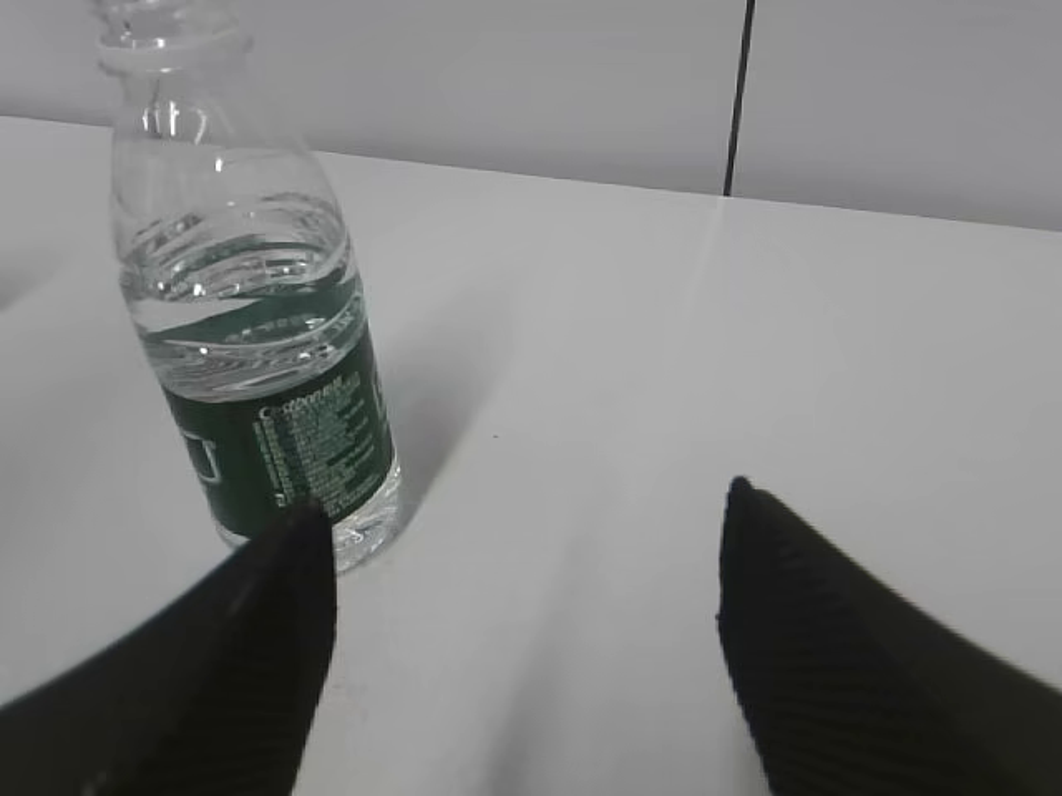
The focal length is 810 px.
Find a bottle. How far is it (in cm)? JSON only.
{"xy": [264, 332], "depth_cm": 20.1}
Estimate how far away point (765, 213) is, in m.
0.445
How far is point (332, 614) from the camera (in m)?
0.118
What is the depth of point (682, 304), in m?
0.378
